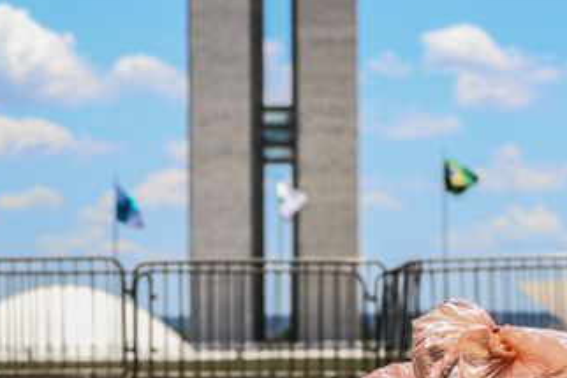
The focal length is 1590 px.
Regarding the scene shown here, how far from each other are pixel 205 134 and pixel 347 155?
4509 millimetres

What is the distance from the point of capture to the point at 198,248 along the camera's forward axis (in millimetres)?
49497

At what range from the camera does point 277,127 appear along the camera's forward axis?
51583 millimetres

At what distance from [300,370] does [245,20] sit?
31.8 metres

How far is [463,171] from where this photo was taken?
110 feet

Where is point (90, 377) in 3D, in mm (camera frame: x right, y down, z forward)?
(-1958, 1915, 16233)

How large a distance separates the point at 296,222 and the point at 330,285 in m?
5.33

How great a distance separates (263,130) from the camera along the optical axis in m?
51.4

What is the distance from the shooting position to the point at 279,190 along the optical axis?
4169 centimetres

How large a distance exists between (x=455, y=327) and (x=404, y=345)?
36.1 feet

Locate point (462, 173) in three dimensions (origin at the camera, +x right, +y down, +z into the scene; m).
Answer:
(3.78, -0.34, 33.62)

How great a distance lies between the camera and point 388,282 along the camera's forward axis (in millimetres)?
17250

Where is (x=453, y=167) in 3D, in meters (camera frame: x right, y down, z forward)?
(3.60, -0.45, 33.64)

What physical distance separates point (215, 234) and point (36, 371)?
3278 centimetres

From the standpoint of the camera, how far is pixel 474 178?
33605mm

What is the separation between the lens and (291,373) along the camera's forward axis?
17.0m

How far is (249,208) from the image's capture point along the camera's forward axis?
49.6 m

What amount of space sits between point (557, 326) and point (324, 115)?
64.9 ft
